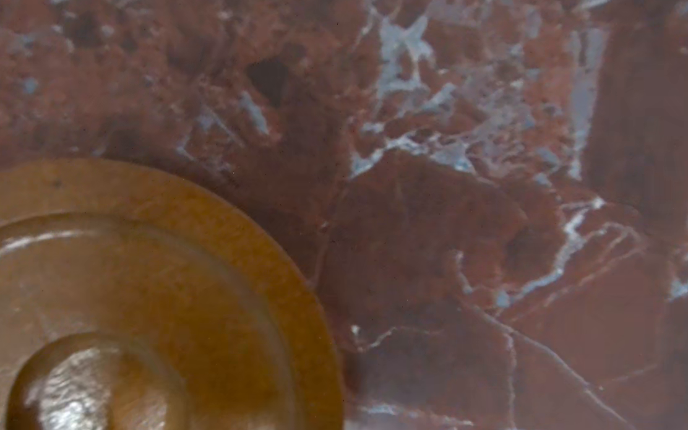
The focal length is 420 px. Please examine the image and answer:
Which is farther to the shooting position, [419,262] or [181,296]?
[419,262]

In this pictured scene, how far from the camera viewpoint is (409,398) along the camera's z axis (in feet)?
0.360

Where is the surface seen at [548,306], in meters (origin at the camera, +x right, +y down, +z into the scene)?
(0.049, 0.022, 0.118)

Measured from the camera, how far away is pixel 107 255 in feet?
0.248

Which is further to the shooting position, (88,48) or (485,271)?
(485,271)

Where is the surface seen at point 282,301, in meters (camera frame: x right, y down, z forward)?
(-0.014, 0.018, 0.088)

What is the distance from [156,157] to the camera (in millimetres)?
85

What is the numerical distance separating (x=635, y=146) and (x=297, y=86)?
82mm

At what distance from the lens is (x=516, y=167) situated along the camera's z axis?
0.361ft

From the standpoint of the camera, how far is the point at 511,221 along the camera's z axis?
0.111 m

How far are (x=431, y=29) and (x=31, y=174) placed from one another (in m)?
0.088

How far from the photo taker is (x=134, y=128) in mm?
83

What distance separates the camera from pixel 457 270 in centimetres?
10.9

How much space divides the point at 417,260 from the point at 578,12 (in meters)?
0.061

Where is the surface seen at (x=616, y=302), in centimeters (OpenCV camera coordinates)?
(6.6, 2.2, 12.3)

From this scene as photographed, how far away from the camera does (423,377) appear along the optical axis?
110 mm

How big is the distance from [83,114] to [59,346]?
47 mm

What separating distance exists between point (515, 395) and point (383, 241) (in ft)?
0.176

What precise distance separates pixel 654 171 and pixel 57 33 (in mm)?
139

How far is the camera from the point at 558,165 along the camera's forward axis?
11.3cm

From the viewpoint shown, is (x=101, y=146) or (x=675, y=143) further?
(x=675, y=143)
